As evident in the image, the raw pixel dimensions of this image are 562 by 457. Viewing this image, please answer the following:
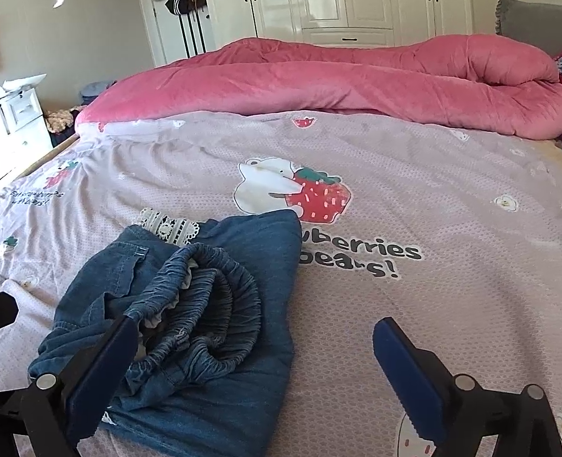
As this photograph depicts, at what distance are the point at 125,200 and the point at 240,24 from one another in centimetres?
249.6

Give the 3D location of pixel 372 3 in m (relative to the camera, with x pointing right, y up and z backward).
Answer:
(0.823, 1.909, -1.859)

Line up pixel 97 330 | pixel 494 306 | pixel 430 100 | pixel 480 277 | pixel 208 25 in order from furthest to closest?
1. pixel 208 25
2. pixel 430 100
3. pixel 480 277
4. pixel 494 306
5. pixel 97 330

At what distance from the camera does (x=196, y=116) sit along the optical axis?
0.630 meters

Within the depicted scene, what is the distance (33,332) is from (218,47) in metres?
2.775

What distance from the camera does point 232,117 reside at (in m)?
0.592

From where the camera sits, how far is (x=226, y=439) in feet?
0.409

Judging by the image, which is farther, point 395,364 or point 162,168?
point 162,168

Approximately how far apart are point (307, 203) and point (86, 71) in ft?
8.812

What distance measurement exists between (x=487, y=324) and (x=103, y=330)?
280 millimetres

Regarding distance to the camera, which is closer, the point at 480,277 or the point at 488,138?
the point at 480,277

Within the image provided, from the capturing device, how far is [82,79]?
186.7cm

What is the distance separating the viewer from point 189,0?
2.366 metres

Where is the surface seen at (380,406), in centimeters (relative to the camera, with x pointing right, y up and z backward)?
(6.5, -10.9, -15.1)

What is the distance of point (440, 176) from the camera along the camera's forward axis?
0.351 m

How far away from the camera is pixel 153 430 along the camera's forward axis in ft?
0.427

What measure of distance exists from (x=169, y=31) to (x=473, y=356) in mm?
3736

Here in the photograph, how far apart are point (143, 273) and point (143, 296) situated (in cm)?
3.9

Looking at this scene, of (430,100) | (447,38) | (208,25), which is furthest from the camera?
(208,25)

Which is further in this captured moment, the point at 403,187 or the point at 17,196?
the point at 17,196

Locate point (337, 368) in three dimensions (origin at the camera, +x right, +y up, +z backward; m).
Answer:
(0.040, -0.093, -0.178)

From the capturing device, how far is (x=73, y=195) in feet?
1.431

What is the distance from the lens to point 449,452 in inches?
1.64
